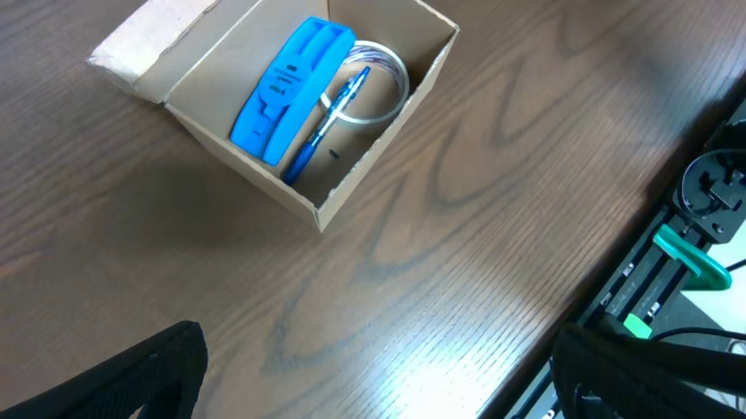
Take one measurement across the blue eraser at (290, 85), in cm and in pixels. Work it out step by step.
Real span: about 5.3 cm
Endpoints: (267, 70), (316, 102)
Span in pixels = sqrt((316 - 267)^2 + (102 - 70)^2) = 59 px
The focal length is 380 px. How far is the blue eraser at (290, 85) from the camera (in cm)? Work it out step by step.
Distance from the camera = focal length * real span / span in pixels = 380 * 5.3 / 59 = 34.1 cm
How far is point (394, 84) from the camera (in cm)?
39.5
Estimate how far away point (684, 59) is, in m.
0.435
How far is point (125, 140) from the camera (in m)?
0.362
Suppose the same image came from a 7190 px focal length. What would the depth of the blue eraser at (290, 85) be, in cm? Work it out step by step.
Distance from the camera = focal length * real span / span in pixels = 7190 * 5.3 / 59 = 645.9 cm
